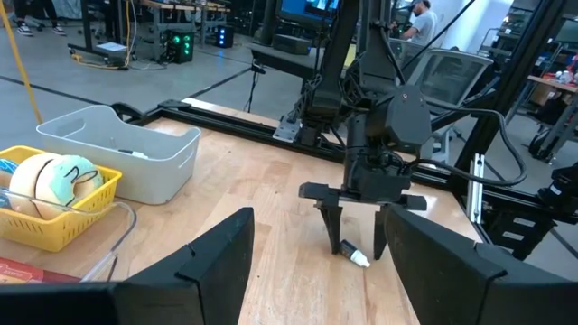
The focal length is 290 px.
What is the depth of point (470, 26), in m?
3.934
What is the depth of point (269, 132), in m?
0.732
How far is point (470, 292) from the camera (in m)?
0.062
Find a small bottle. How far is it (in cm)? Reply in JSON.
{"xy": [349, 252], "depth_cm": 41.6}
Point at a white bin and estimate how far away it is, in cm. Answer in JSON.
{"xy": [87, 134], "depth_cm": 48.5}
